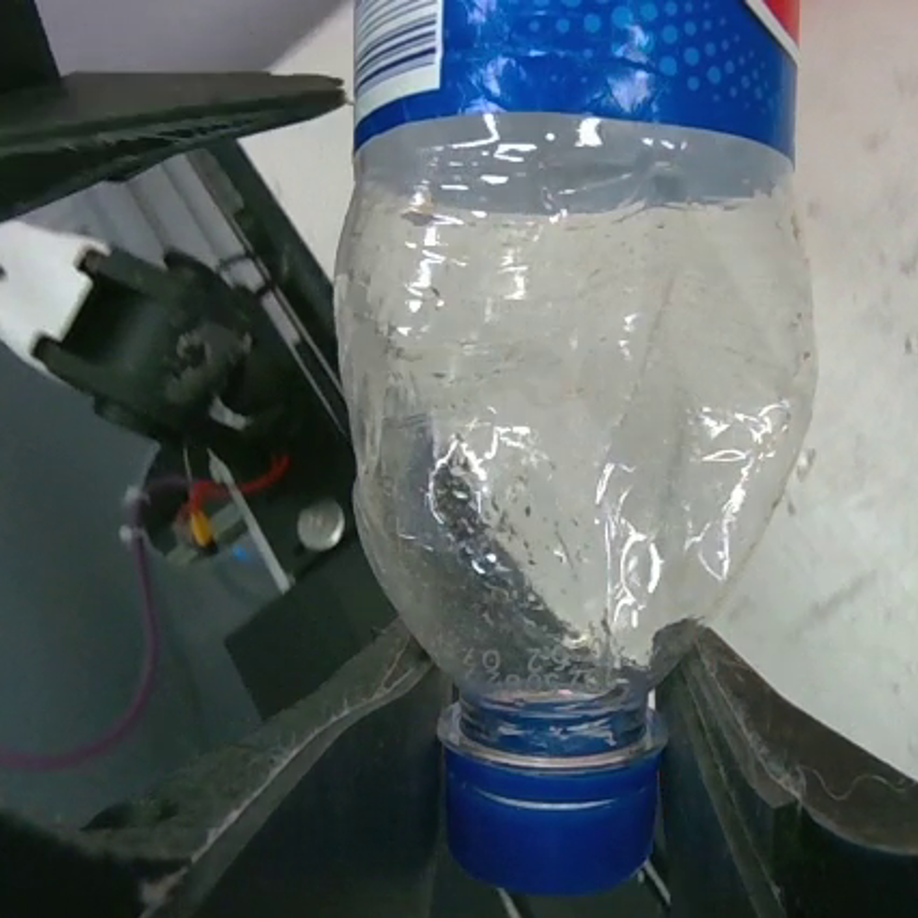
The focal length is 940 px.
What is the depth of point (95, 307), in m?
0.429
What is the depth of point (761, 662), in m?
0.439
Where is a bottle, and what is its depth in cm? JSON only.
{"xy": [574, 289], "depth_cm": 10.0}
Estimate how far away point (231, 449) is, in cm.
53.2
